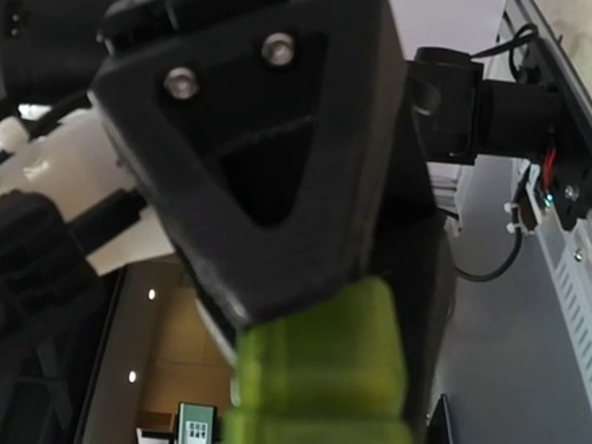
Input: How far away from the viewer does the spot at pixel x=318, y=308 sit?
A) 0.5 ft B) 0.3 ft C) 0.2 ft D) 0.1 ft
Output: B
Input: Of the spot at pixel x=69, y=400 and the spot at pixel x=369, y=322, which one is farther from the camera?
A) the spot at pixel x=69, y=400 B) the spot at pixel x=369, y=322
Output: A
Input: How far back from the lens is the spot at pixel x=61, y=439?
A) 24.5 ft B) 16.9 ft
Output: B
